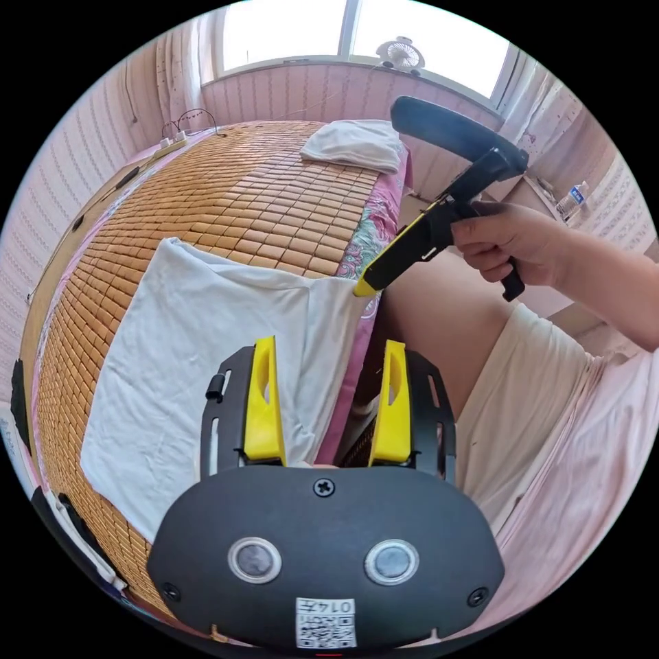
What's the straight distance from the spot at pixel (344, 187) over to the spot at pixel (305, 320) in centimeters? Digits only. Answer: 28.1
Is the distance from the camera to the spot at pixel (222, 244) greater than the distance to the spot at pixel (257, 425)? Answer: yes
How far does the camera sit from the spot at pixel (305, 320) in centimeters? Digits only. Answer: 20.1
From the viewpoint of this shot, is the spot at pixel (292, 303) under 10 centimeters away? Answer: no
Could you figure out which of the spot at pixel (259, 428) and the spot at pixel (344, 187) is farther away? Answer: spot at pixel (344, 187)
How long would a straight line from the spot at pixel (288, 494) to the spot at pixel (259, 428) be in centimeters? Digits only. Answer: 3.0
